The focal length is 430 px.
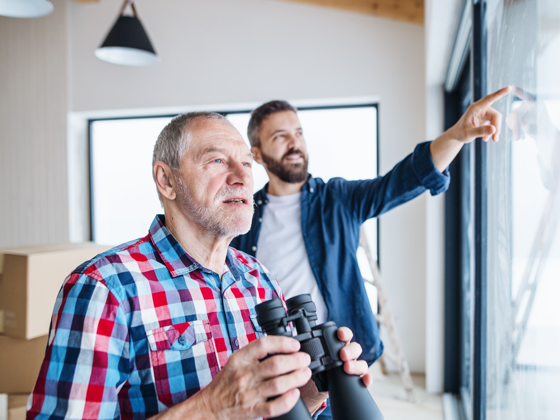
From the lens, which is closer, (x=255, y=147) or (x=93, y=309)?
(x=93, y=309)

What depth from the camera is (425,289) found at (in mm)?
3153

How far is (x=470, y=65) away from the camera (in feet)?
5.59

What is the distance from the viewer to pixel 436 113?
2673 mm

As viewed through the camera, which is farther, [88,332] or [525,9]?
[525,9]

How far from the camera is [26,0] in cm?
208

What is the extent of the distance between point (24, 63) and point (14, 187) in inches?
45.6

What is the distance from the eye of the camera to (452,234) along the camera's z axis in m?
2.66

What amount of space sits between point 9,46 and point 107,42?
2201 millimetres

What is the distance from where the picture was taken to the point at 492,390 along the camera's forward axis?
1382mm

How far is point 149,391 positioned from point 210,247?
317 millimetres

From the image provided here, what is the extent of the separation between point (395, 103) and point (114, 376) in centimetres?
285

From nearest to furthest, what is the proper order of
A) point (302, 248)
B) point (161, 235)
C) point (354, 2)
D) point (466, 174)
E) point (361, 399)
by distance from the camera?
point (361, 399)
point (161, 235)
point (302, 248)
point (466, 174)
point (354, 2)

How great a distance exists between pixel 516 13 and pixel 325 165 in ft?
7.80

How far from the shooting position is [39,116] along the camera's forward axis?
3997 millimetres

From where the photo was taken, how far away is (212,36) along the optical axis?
3.48 m

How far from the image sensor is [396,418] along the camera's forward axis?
2541 millimetres

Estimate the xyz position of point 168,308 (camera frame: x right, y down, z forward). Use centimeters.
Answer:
(-21, 19, 82)

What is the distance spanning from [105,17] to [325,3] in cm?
198

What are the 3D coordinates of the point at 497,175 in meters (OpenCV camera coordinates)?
(0.67, -0.11, 1.27)

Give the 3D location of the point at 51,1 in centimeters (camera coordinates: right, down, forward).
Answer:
(-189, -173, 360)

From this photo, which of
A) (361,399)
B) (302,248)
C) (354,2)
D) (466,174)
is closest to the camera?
(361,399)

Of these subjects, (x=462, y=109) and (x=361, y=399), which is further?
(x=462, y=109)
